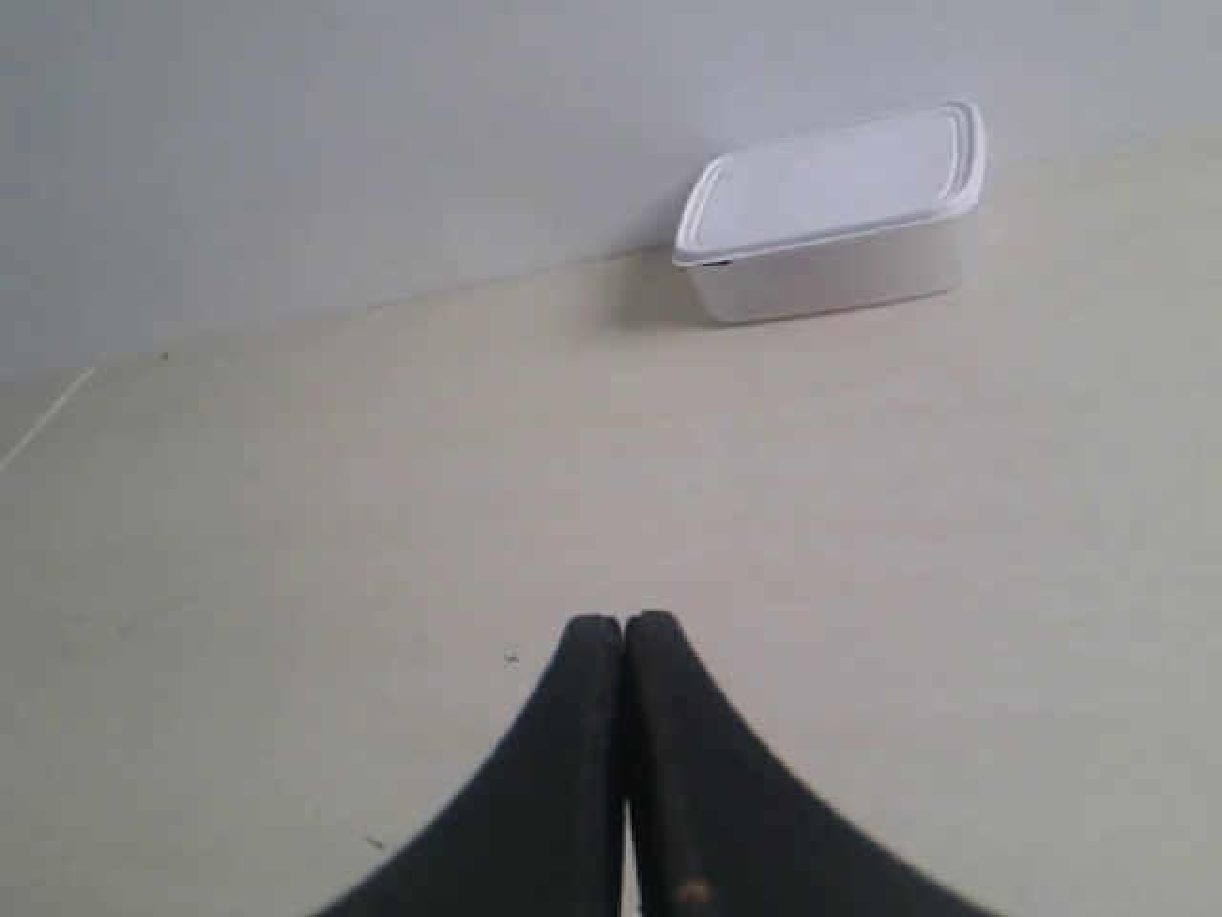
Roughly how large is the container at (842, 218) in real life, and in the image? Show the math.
Real size ≈ 18.4 cm
Edges: (674, 248), (980, 191)
Size in the image = √((980 − 674)² + (248 − 191)²) = 311 px
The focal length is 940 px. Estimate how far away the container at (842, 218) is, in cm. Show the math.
Depth = focal length × real size ÷ size in the image = 940 × 18.4 ÷ 311 = 55.6 cm
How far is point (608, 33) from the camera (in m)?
0.627
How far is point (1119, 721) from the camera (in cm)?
35.2
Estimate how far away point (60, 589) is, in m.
0.720
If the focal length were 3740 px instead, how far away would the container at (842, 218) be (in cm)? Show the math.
Depth = focal length × real size ÷ size in the image = 3740 × 18.4 ÷ 311 = 221.3 cm
